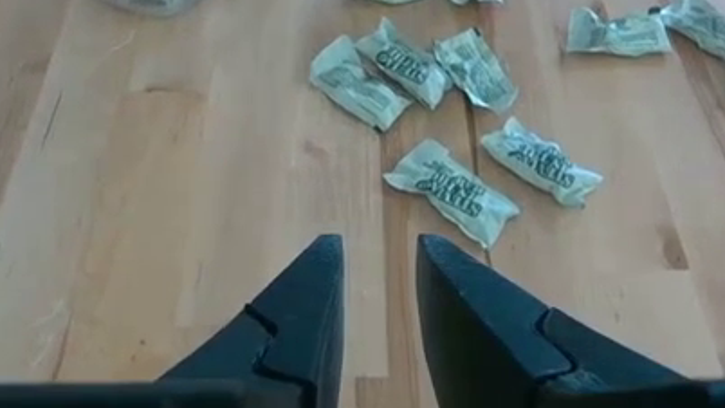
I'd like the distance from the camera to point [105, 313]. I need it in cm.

24.2 centimetres.

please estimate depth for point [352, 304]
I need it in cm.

24.7 centimetres.

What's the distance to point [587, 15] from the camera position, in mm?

318 millimetres.

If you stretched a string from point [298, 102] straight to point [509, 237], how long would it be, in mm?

122 millimetres.

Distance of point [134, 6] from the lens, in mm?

315 millimetres.

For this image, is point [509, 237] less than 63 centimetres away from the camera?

Yes.

